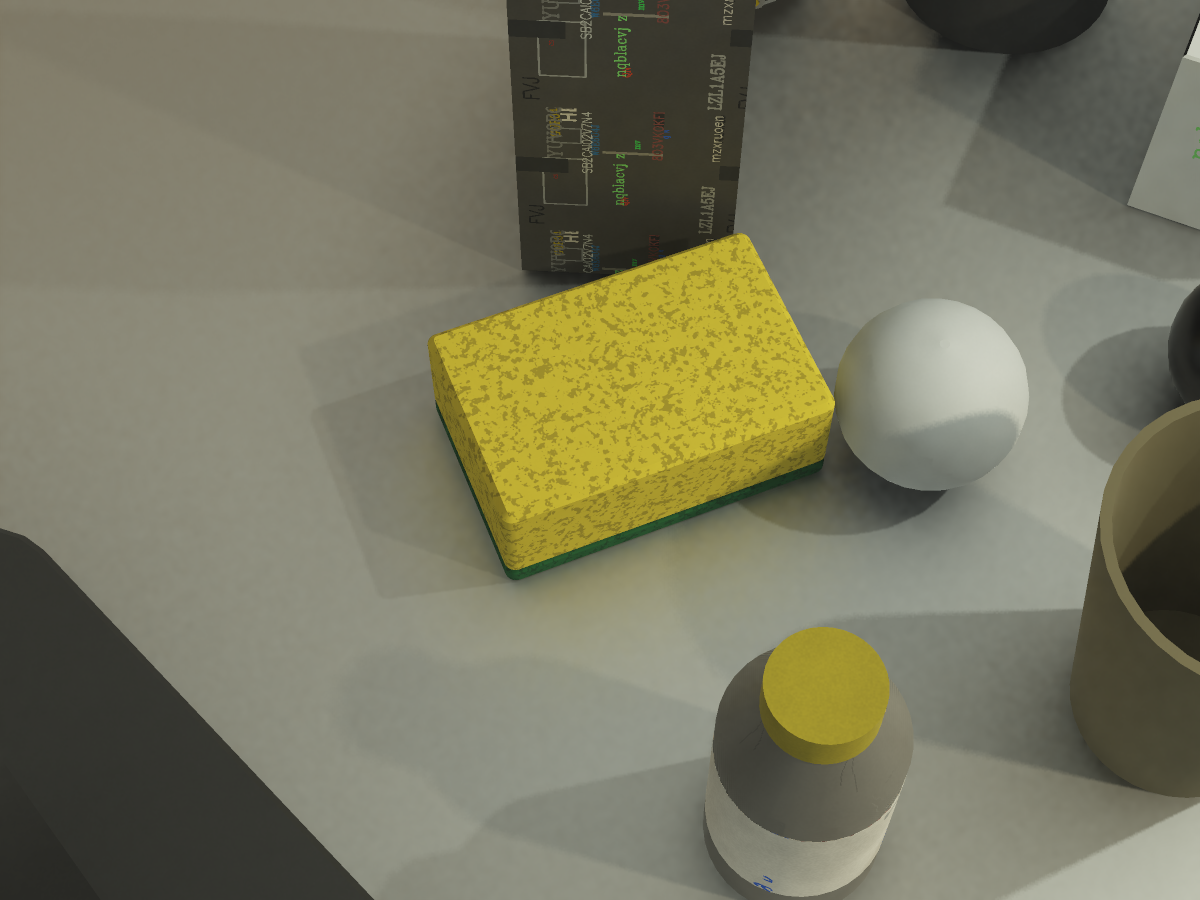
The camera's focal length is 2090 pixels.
Give me the depth of the sponge at (629, 404). Give it in cm.
Answer:
around 60.3 centimetres
Taking depth into account, what's the distance between the ball at (931, 394) and the sponge at (629, 404) (cm)?
Answer:
around 8.6 centimetres
What's the distance from my viewpoint to the spot at pixel (416, 111) (cm)?
Answer:
around 70.5 centimetres
